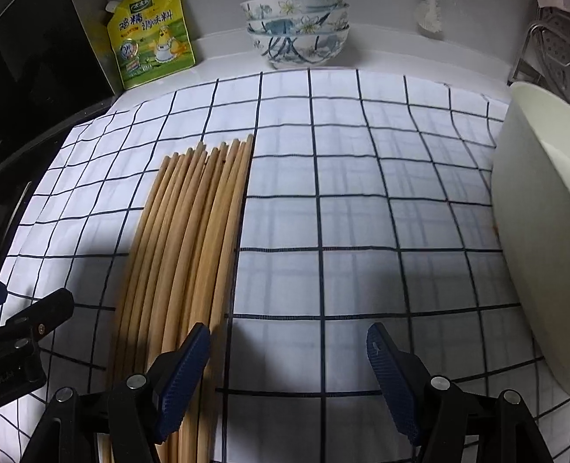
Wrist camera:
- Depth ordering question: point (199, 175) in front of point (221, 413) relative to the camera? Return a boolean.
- false
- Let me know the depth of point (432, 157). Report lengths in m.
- Somewhere near 0.190 meters.
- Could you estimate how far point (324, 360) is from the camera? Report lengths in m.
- Around 0.118 meters.
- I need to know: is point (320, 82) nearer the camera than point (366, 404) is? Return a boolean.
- false
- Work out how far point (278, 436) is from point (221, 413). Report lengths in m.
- Best guess: 0.030 meters.
